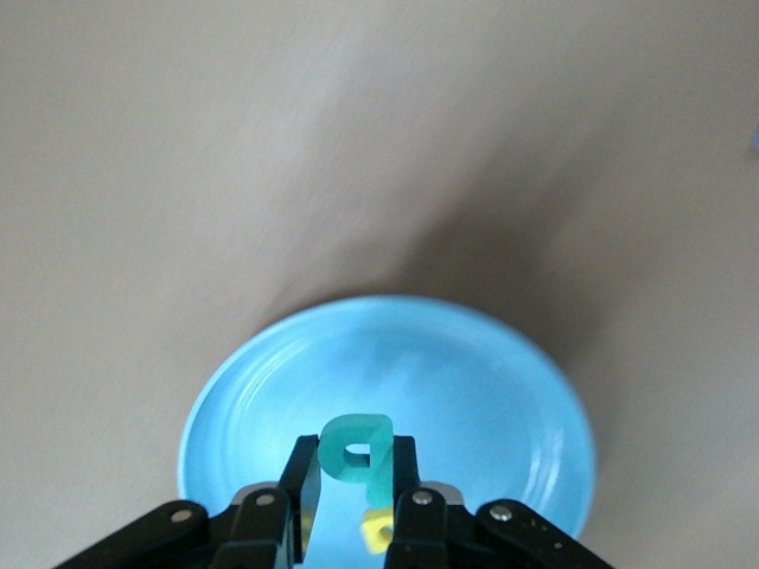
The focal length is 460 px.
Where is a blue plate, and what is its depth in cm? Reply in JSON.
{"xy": [493, 415], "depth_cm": 22.0}
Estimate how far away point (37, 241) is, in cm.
20.7
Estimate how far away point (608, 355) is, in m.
0.222
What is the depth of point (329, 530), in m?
0.243
